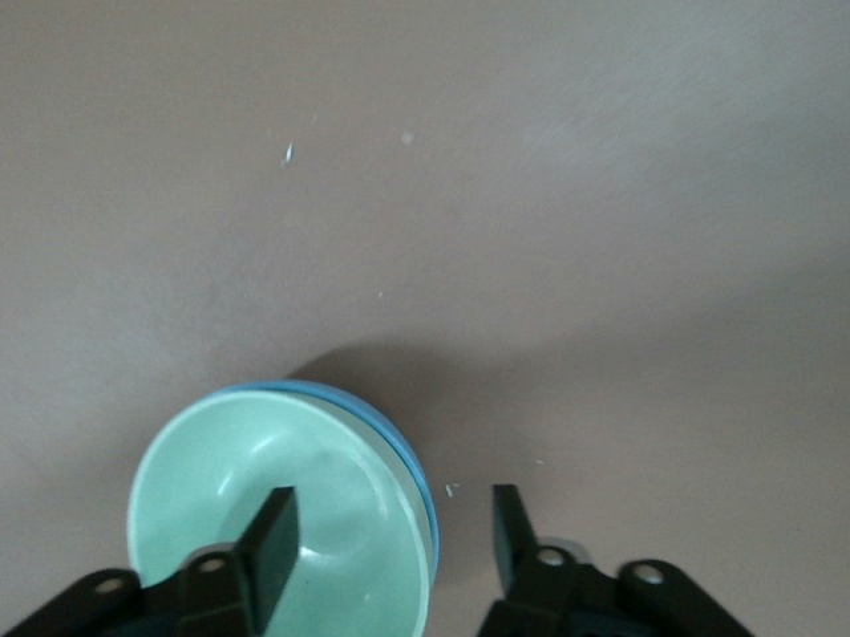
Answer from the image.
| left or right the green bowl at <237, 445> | left |
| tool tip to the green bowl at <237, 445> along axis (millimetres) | 63 |
